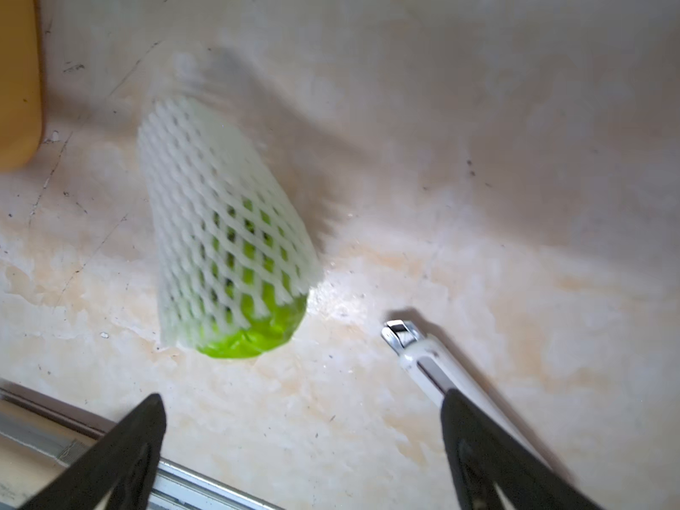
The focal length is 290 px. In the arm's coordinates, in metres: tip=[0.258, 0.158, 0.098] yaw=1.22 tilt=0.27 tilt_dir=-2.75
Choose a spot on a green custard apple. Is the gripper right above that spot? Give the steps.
Green custard apple: pixel (258, 340)
Going straight down, the gripper lands at: (326, 295)
Offset right in the image ≈ -0.023 m
Offset up in the image ≈ 0.008 m (measured parallel to the ground, though from here the point appears below the landing spot)
Image right, in the arm's axes = (cos(yaw), sin(yaw)) = (cos(1.22), sin(1.22)) = (0.344, 0.939)
Image up, in the arm's axes = (-sin(yaw), cos(yaw)) = (-0.939, 0.344)
Move = offset right × image right + offset up × image up = -0.023 × (0.344, 0.939) + 0.008 × (-0.939, 0.344) = (-0.015, -0.019) m
Target = tip + move = (0.258, 0.158) + (-0.015, -0.019) = (0.243, 0.139) m
Length of the move = √((-0.015)² + (-0.019)²) = 0.024 m
Lined up (within 0.02 m)? 0.024 ≥ 0.02, so no
